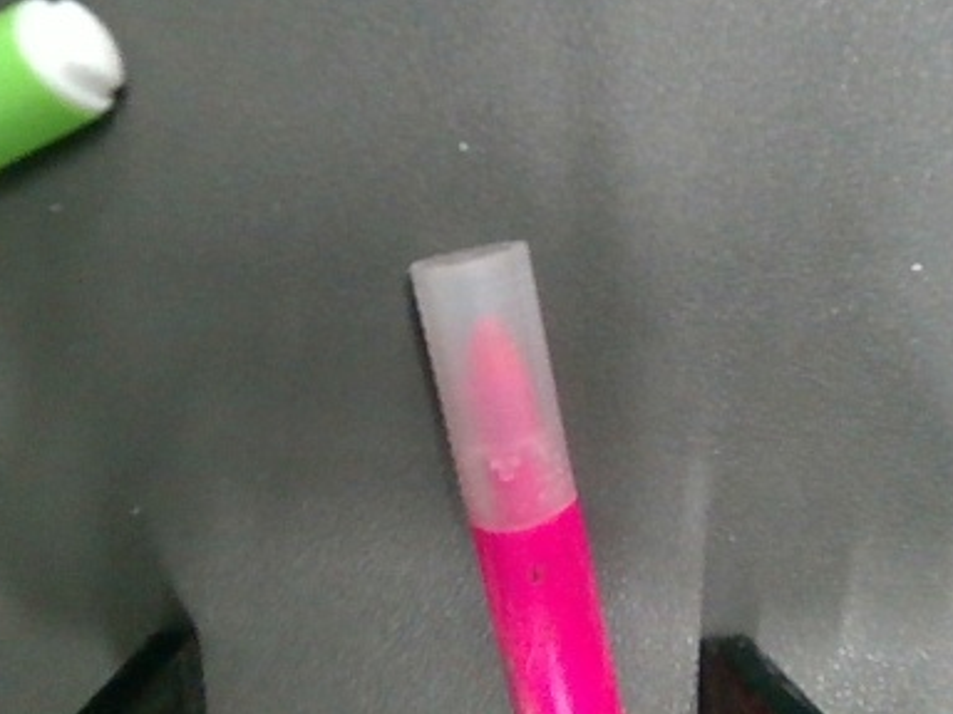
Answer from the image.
Q: Which one, the green marker near (x=28, y=75) or the pink marker near (x=475, y=296), is not the rightmost of the two?
A: the green marker
Q: Suppose the picture is spun 180°: on which side of the pink marker near (x=475, y=296) does the green marker near (x=28, y=75) land, right or left?
A: right
